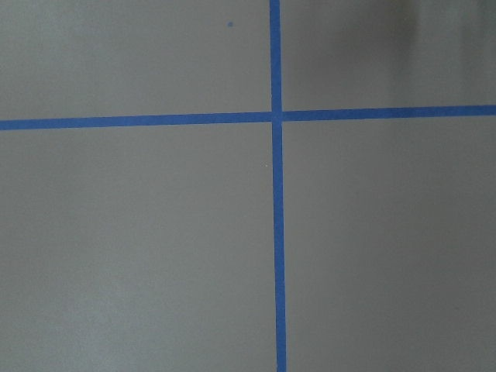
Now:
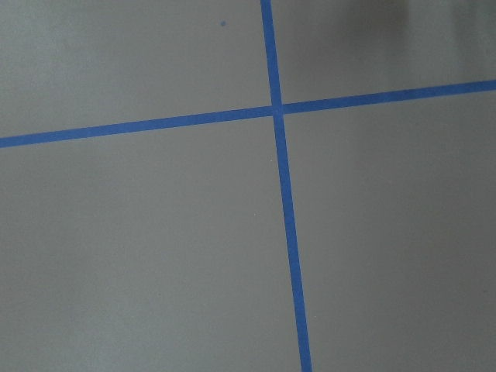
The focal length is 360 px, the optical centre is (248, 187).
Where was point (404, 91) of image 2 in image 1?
[404, 109]
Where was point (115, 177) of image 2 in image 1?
[114, 169]
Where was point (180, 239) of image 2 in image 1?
[172, 233]
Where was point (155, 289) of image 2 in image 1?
[146, 277]
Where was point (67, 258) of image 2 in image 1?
[65, 241]
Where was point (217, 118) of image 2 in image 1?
[217, 120]
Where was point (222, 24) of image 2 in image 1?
[229, 24]
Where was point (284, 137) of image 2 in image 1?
[281, 144]
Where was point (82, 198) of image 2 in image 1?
[82, 186]
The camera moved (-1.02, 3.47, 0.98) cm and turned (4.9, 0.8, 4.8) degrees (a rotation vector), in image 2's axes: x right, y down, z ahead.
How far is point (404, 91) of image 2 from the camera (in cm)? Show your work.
Match in image 1: (404, 109)
Lens distortion: small
Without the rotation = (404, 109) rotated by (-4.9, -0.8, -4.8) degrees = (390, 129)
Parallax in y = 129 - 91 = 38 px
Pixels from centre = 129 - 187 = -58 px
Depth = (focal length * move down - pixels from centre * move ahead) / parallax = (360 * 3.47 - (-58) * 0.98) / 38 = (1249.2 - (-56.84)) / 38 = 1306.04 / 38 = 34.4 cm
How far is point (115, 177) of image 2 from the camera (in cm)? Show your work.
Match in image 1: (114, 169)
Lens distortion: small
Without the rotation = (114, 169) rotated by (-4.9, -0.8, -4.8) degrees = (108, 211)
Parallax in y = 211 - 177 = 34 px
Pixels from centre = 211 - 187 = 24 px
Depth = (focal length * move down - pixels from centre * move ahead) / parallax = (360 * 3.47 - 24 * 0.98) / 34 = (1249.2 - 23.52) / 34 = 1225.68 / 34 = 36.0 cm
